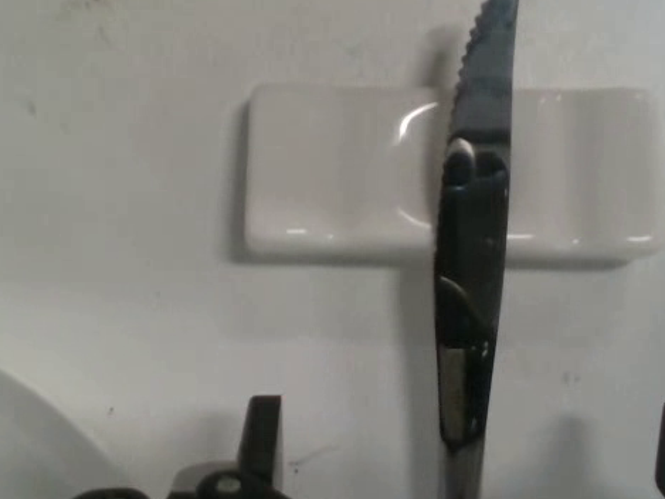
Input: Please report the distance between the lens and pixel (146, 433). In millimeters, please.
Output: 212 mm
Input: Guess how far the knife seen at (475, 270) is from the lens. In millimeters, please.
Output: 204 mm
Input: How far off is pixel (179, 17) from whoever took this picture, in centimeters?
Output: 21.7 cm
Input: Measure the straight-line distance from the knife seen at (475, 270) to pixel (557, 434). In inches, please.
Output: 1.9 in
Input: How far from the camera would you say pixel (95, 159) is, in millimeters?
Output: 215 mm
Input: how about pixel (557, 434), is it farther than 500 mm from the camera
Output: no
